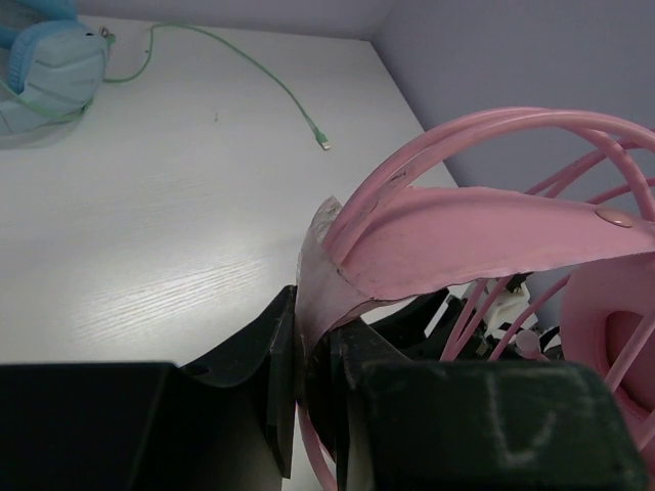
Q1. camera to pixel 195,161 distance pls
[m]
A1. 0.542 m

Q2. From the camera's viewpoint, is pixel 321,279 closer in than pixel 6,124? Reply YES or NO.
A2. YES

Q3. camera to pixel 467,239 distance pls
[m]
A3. 0.112 m

